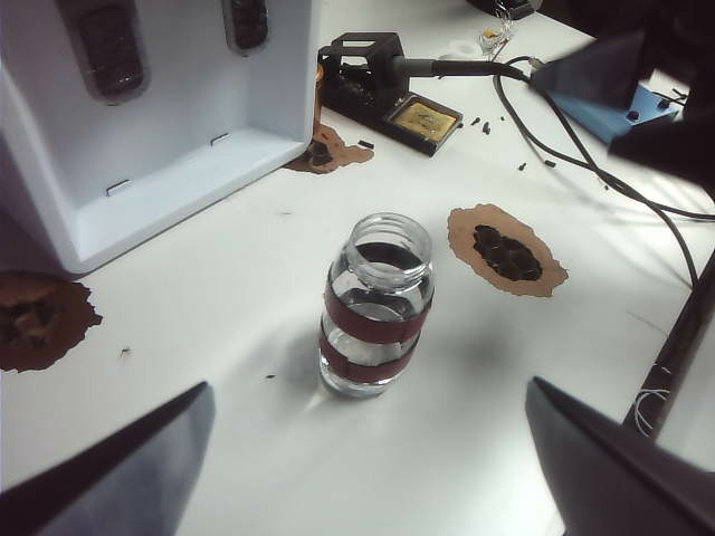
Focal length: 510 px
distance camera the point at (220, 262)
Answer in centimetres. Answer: 39.7 centimetres.
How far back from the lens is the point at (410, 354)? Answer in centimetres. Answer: 31.0 centimetres.
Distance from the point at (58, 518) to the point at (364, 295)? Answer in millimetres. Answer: 203 millimetres.
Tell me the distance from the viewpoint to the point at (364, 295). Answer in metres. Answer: 0.260 metres.
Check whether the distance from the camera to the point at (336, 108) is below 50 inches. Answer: Yes.
